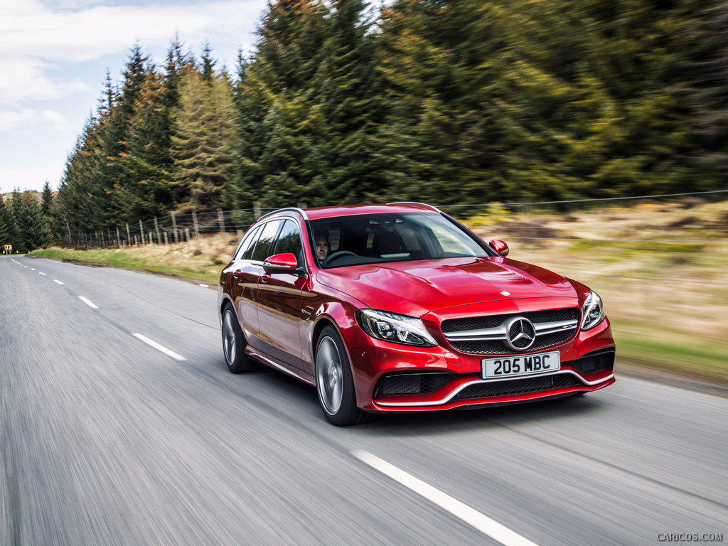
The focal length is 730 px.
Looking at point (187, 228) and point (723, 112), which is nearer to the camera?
point (723, 112)

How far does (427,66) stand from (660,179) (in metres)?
9.32

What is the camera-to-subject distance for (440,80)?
851 inches

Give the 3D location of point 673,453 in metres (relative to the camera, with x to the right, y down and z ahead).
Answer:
(1.79, 1.04, 4.20)

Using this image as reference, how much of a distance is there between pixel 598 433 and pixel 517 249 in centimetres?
870

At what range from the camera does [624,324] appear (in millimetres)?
8914

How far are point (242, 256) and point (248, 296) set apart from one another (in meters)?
0.89

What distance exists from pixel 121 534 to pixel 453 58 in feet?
65.6

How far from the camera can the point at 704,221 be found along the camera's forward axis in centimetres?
1005

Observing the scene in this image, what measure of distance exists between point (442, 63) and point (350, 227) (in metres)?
16.4

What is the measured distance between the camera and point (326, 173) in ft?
94.8

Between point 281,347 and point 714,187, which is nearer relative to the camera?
point 281,347

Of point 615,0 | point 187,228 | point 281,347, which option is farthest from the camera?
point 187,228

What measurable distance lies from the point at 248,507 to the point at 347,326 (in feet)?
5.09

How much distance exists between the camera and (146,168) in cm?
5300

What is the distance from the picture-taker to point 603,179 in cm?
1568

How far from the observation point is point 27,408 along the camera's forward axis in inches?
248

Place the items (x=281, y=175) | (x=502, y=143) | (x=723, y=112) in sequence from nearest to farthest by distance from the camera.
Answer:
(x=723, y=112) → (x=502, y=143) → (x=281, y=175)

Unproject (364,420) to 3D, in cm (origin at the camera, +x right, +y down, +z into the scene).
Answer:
(0, 103, 507)

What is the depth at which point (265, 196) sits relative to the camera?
1194 inches

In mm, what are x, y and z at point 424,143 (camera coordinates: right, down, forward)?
(1813, -3848, 21672)

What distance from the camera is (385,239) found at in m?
6.18
